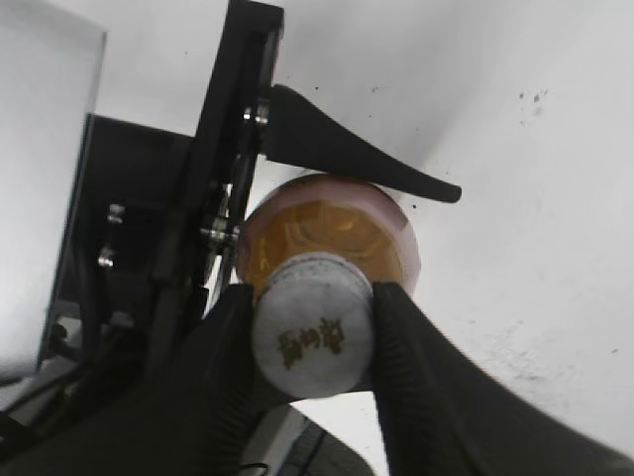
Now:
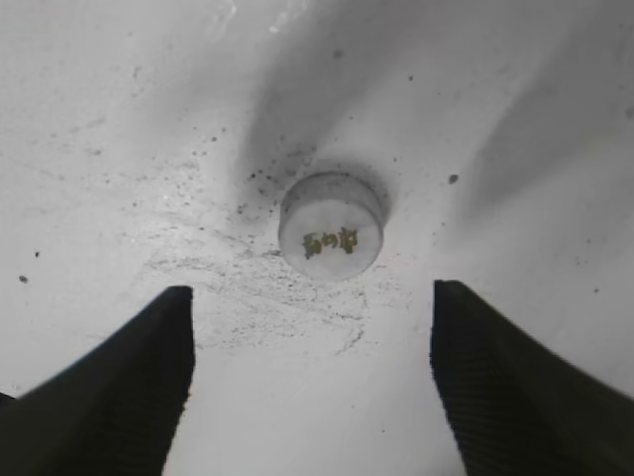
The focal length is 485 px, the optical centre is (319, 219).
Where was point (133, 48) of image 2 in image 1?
[507, 286]
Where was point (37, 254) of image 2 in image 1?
hidden
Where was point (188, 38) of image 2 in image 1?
[530, 285]
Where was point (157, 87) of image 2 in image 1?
[511, 300]
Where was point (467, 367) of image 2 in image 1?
on the gripper
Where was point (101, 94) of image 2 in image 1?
[487, 300]
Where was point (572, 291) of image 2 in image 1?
out of view
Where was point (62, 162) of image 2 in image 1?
[458, 324]
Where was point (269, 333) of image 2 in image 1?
hidden
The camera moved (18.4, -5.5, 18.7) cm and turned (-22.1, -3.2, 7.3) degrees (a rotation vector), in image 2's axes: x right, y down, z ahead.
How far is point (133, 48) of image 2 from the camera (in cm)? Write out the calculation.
Match in image 1: (507, 286)
Lens distortion: small
Corrected for the turn = (507, 286) rotated by (22.1, 3.2, -7.3) degrees = (541, 67)
Parallax in x = 541 − 133 = 408 px
Pixels from centre = 541 − 319 = 222 px
Depth = (focal length × move right − pixels from centre × move ahead) / parallax = (485 × 18.4 − 222 × 18.7) / 408 = (8924 − 4151.4) / 408 = 4772.6 / 408 = 11.7 cm
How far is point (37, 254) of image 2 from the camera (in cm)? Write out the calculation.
Match in image 1: hidden, so can't triangulate
Depth ≈ 15.6 cm
